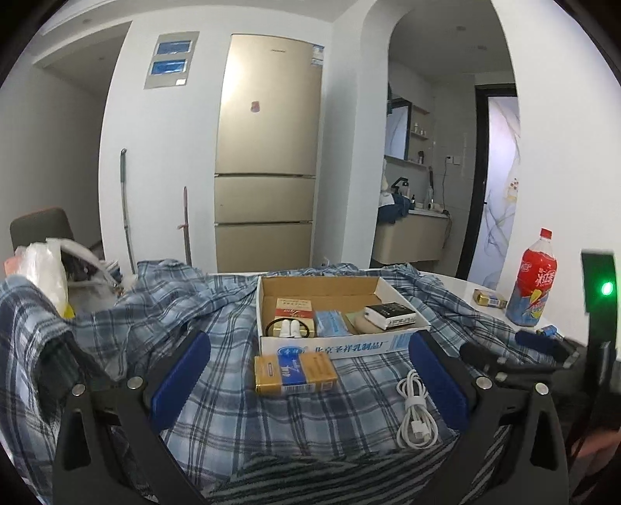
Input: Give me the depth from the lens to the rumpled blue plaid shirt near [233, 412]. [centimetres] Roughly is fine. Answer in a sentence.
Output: From the viewpoint of this photo, the rumpled blue plaid shirt near [233, 412] is 20cm away.
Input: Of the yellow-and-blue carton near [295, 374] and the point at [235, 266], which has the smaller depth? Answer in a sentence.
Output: Out of the yellow-and-blue carton near [295, 374] and the point at [235, 266], closest to the camera is the yellow-and-blue carton near [295, 374].
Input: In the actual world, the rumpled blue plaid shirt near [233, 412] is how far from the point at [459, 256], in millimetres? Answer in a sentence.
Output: The estimated distance from the point at [459, 256] to the rumpled blue plaid shirt near [233, 412] is 2263mm.
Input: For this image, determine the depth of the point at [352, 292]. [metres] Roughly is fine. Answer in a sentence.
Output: The distance between the lens and the point at [352, 292] is 0.46m.
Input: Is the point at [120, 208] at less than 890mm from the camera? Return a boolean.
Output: False
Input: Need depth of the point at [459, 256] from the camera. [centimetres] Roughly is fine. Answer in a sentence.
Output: The range from the camera to the point at [459, 256] is 191cm.
